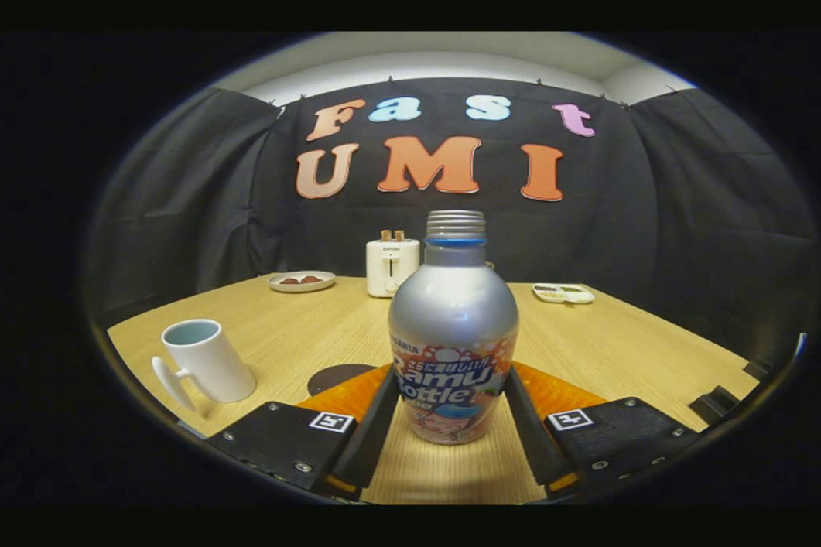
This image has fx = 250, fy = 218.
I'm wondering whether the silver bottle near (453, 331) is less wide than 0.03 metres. no
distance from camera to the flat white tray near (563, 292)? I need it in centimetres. 62.4
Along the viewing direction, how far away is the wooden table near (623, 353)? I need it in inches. 11.6
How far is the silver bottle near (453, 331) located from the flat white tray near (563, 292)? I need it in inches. 24.1
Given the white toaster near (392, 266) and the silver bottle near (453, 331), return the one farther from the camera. white toaster
